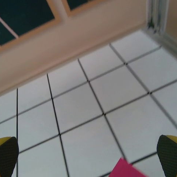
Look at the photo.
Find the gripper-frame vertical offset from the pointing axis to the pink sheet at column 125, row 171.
down 14.2 centimeters
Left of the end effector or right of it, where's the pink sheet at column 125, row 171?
right
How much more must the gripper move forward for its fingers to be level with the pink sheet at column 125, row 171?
7.9 centimeters
